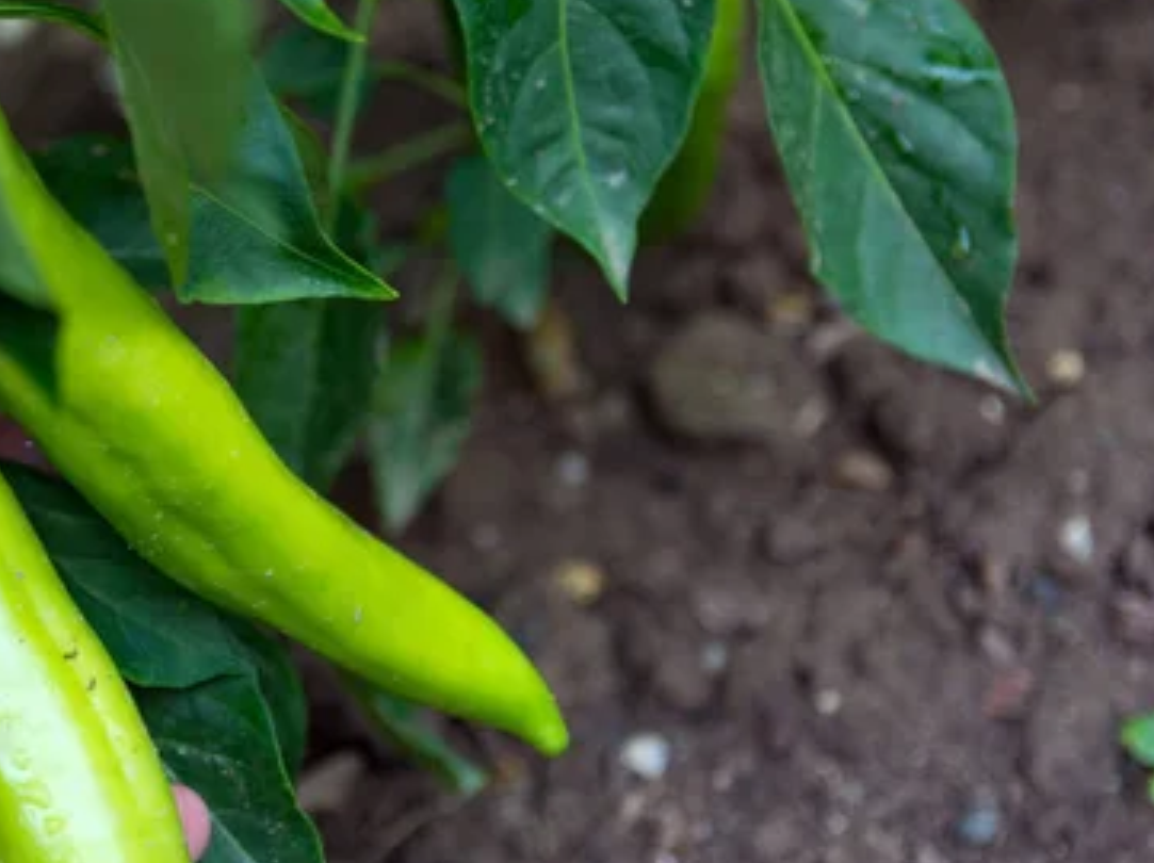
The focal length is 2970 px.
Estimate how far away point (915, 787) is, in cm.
66.2
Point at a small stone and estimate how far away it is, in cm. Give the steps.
Location: (736, 385)
Edge pixels: (653, 362), (826, 410)
Size in pixels = sqrt((826 - 653)^2 + (410 - 362)^2) = 180 px
Real size ≈ 4.4 cm
Depth = focal length * real size / size in pixels = 2970 * 4.4 / 180 = 72.6 cm
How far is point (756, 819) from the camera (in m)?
0.665
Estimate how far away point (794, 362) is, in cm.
72.9
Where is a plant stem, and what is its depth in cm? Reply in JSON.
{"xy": [359, 52], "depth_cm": 59.5}
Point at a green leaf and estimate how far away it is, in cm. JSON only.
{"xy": [893, 142], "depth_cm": 52.1}
